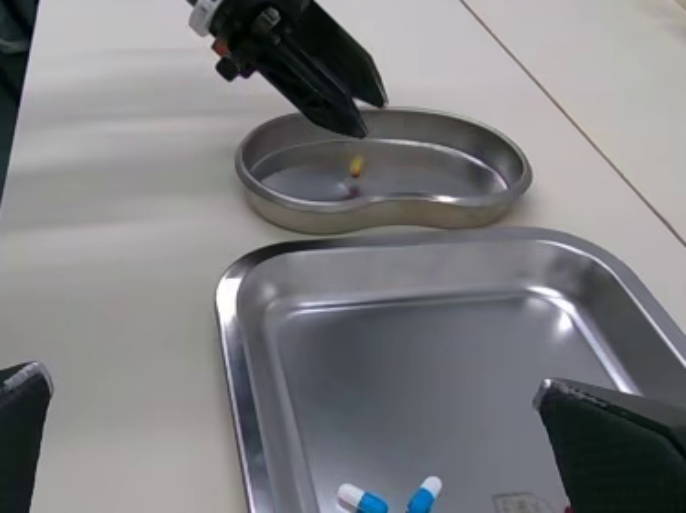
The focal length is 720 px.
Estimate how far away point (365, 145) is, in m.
0.46
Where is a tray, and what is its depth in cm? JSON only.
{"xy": [439, 171], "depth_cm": 43.9}
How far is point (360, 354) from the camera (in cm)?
33.5
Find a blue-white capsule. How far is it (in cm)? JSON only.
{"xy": [358, 501], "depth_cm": 27.7}
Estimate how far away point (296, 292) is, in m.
0.36
